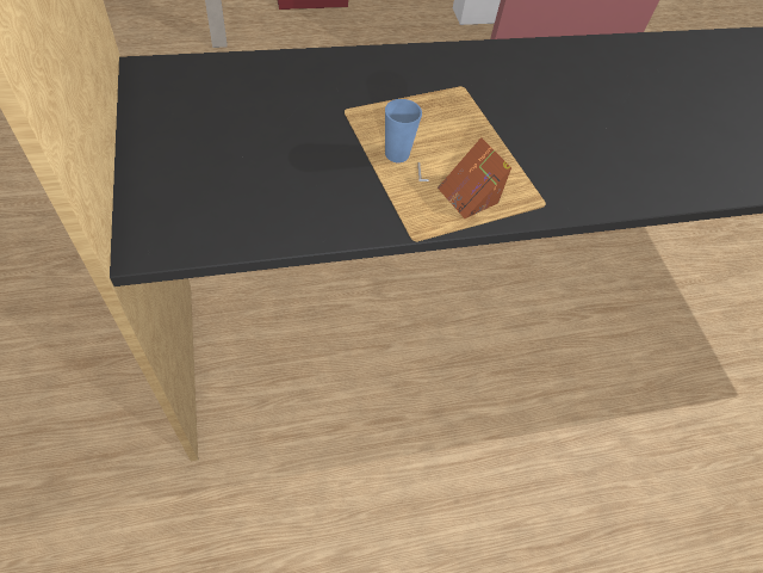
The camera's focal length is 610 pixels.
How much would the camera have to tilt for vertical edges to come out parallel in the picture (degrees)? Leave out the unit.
56
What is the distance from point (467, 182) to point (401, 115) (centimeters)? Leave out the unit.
17.5
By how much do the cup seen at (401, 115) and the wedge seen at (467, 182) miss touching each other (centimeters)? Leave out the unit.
8.4
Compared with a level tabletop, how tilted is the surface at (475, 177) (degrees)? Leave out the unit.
49
